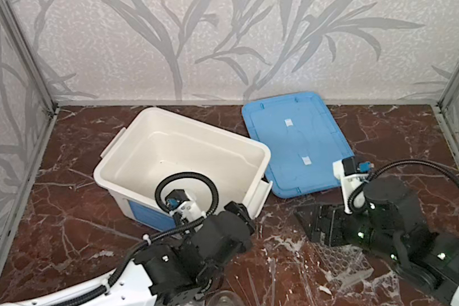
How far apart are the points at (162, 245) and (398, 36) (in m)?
0.872
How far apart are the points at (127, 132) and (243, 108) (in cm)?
38.9
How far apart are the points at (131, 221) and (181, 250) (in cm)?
41.2
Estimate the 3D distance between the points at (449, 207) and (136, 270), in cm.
81.4
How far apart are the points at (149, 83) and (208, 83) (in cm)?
17.5
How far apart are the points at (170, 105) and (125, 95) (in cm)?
14.4
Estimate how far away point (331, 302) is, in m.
0.870
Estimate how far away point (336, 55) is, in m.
1.160
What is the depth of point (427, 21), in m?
1.081
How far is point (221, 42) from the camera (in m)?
1.129
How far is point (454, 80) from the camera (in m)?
1.199
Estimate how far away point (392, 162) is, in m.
0.673
